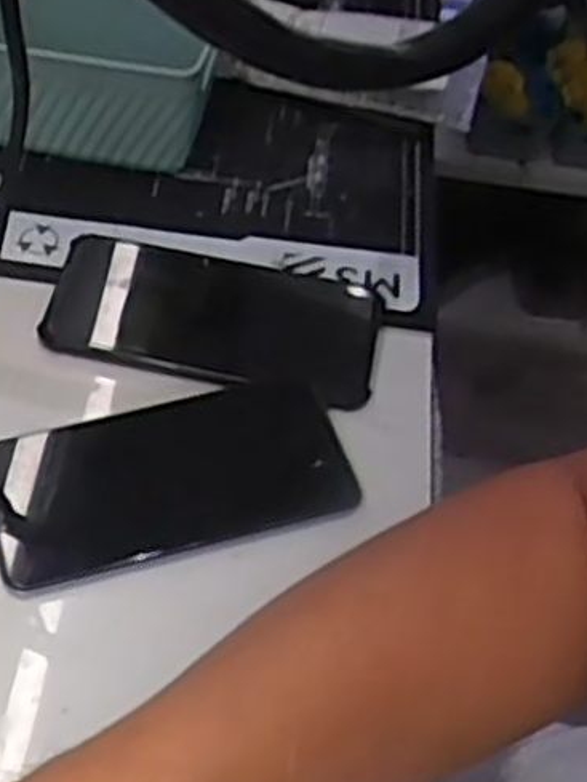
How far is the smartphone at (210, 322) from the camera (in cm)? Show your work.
Opposite edges: (54, 288), (375, 354)
Physical size across the view ≈ 16.6 cm
Size in the image = √((375 − 54)² + (354 − 288)²) = 328 px
Focal length ≈ 1060 px
Depth = focal length × physical size ÷ size in the image = 1060 × 16.6 ÷ 328 = 53.6 cm
